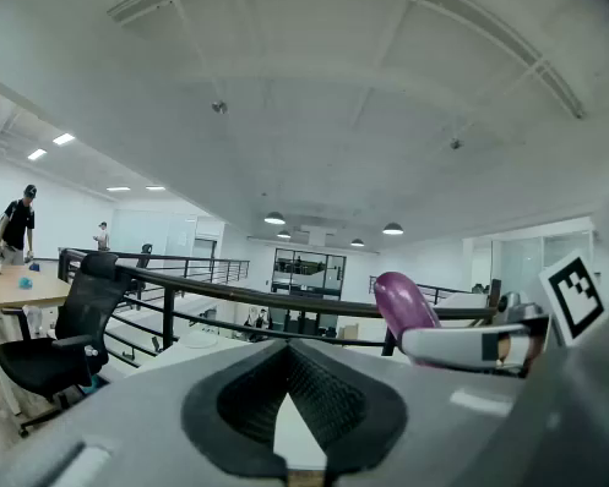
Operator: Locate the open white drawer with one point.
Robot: Open white drawer not visible.
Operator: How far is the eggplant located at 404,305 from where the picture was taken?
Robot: 0.16 metres.
